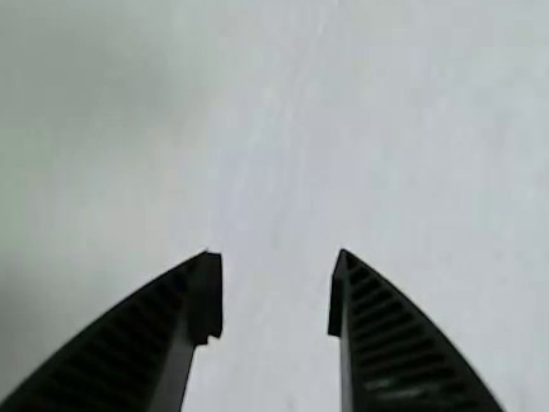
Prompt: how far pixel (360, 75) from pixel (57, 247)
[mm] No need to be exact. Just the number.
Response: 112

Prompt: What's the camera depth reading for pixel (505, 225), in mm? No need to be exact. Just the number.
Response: 194

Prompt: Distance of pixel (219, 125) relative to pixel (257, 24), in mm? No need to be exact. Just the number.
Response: 34

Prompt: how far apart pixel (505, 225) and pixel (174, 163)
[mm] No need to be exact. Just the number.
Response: 109

